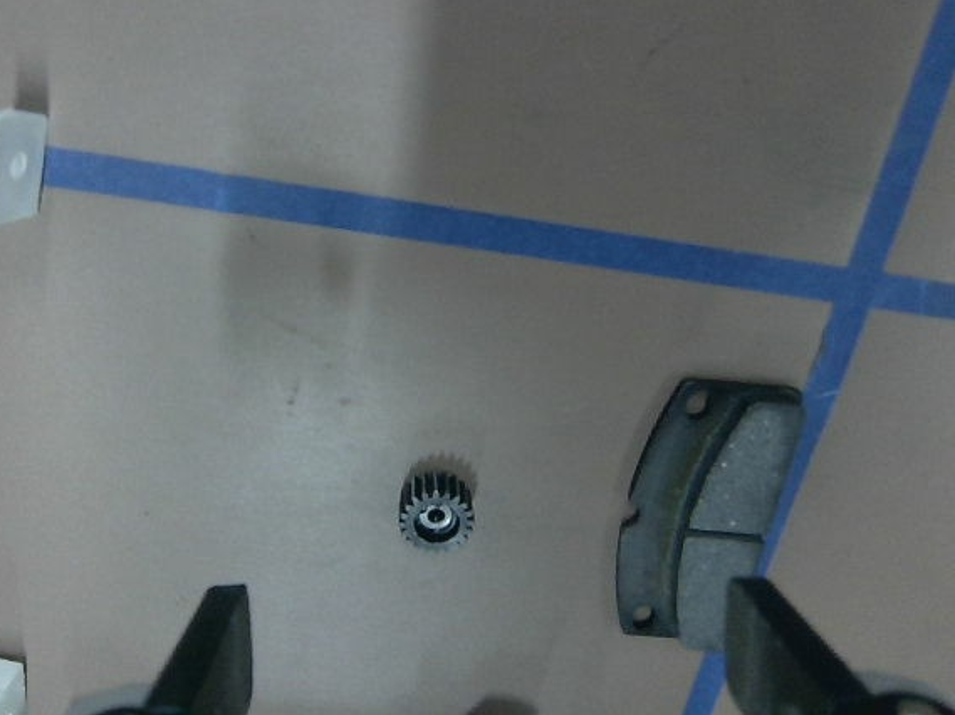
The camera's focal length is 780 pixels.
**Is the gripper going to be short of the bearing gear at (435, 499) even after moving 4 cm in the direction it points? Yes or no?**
yes

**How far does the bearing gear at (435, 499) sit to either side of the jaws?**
Approximately 0.9 cm to the left.

